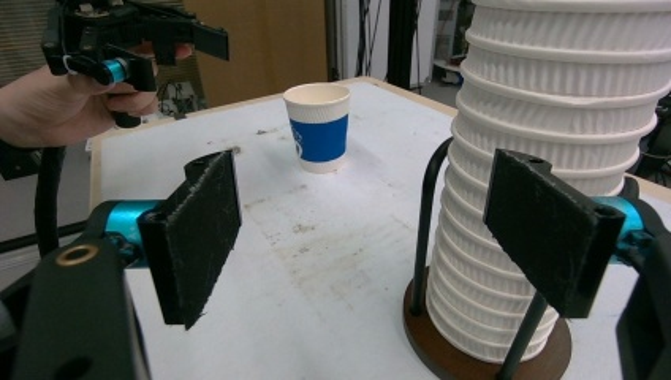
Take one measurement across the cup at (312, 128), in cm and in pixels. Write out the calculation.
True size ~ 6.5 cm
Edge pixels: (291, 128), (347, 128)
Size in the image = 347 - 291 = 56 px
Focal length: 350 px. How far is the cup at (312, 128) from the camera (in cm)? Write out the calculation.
Depth = focal length * true size / size in the image = 350 * 6.5 / 56 = 40.6 cm
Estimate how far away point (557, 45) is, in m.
0.114
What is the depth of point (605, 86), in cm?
11.6
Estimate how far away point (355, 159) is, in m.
0.454
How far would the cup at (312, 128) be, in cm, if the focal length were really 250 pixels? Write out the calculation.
Depth = focal length * true size / size in the image = 250 * 6.5 / 56 = 29.0 cm
